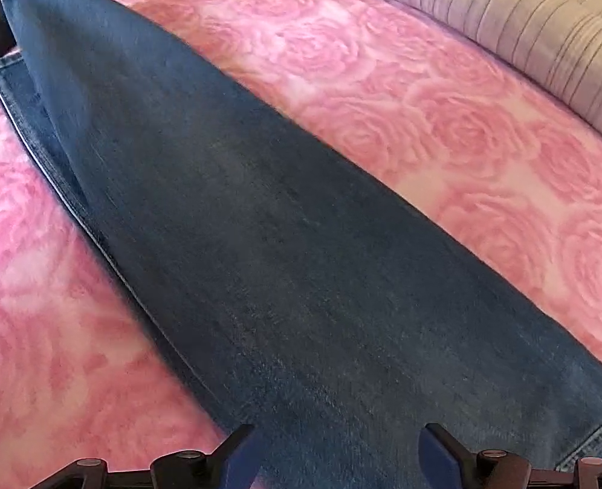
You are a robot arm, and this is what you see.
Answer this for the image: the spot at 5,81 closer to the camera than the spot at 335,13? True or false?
True.
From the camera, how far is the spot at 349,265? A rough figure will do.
Roughly 273 mm.
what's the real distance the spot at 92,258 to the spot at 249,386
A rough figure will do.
Roughly 131 mm.
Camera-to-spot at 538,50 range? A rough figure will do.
Roughly 450 mm.
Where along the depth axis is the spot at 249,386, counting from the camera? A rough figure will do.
Roughly 223 mm.
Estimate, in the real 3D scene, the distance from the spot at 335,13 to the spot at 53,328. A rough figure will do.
Roughly 464 mm.
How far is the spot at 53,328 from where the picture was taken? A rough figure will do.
Roughly 230 mm.
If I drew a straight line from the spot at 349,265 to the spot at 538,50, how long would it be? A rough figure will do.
Roughly 400 mm.
